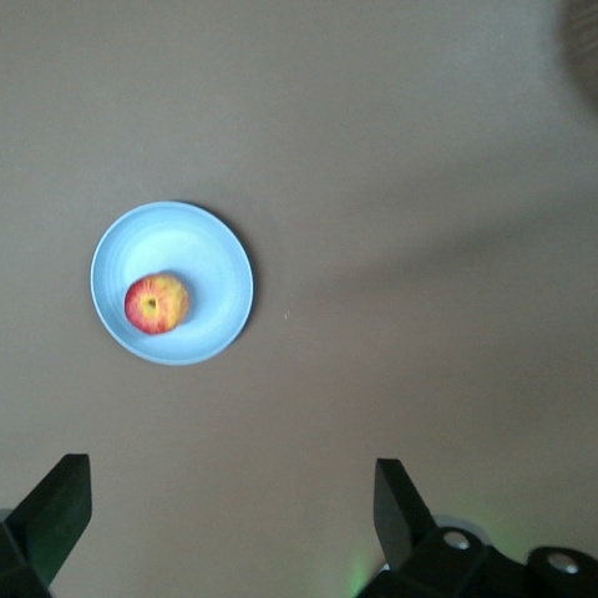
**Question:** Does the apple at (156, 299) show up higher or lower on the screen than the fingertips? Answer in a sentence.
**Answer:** The apple at (156, 299) is higher in the photo.

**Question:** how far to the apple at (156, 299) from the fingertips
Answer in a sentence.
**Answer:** The gap is 41.1 cm.

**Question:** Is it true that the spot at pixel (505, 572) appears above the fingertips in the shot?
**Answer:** No.

